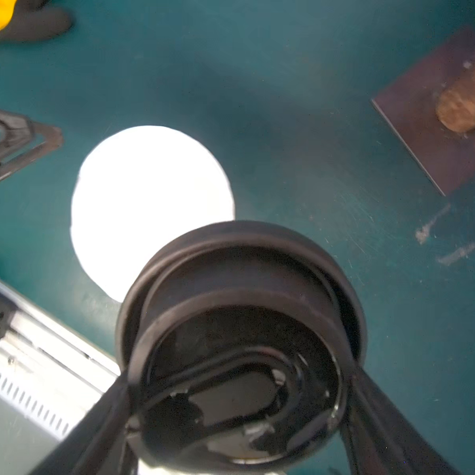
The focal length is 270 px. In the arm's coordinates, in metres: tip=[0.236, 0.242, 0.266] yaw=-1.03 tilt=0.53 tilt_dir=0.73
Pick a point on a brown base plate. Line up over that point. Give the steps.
Brown base plate: at (452, 155)
Going straight down, the gripper lands at: (257, 284)
Offset right in the picture ≈ 0.240 m
Offset up in the picture ≈ 0.152 m
Picture right, in the arm's axes = (cos(yaw), sin(yaw)) = (cos(-1.03), sin(-1.03)) = (0.515, -0.857)
Picture up, in the arm's axes = (-sin(yaw), cos(yaw)) = (0.857, 0.515)
Move = offset right · picture right + offset up · picture up = 0.240 · (0.515, -0.857) + 0.152 · (0.857, 0.515) = (0.254, -0.127) m
Target = tip + move = (0.236, 0.242) + (0.254, -0.127) = (0.490, 0.115) m
Length of the move = √(0.254² + (-0.127)²) = 0.284 m
Lined up already (within 0.02 m)? 0.284 ≥ 0.02, so no
